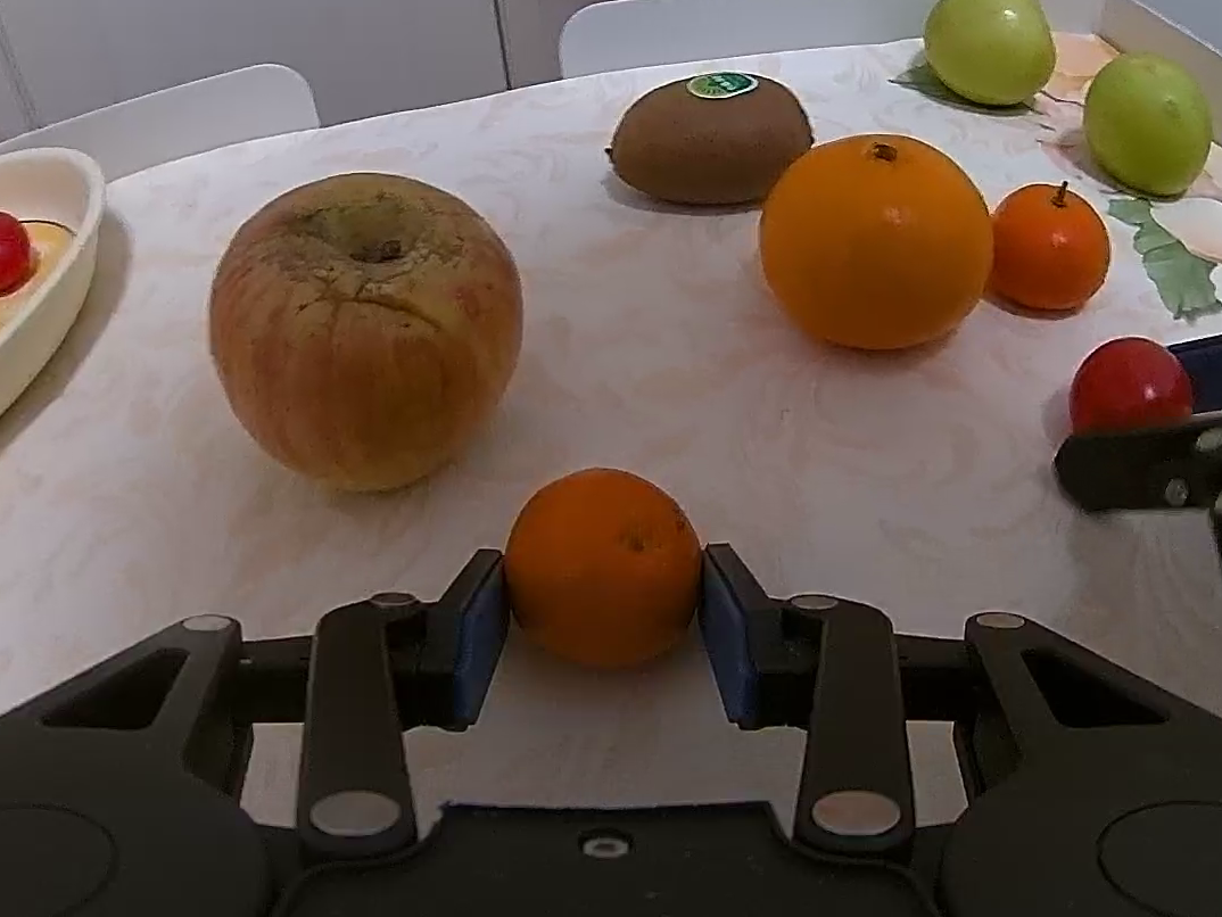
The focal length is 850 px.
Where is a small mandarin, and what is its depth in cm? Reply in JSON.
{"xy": [604, 568], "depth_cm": 13.5}
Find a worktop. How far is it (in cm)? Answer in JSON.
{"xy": [642, 386], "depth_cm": 21.3}
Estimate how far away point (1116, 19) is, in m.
0.33
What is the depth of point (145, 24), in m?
1.03
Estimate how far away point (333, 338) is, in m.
0.15
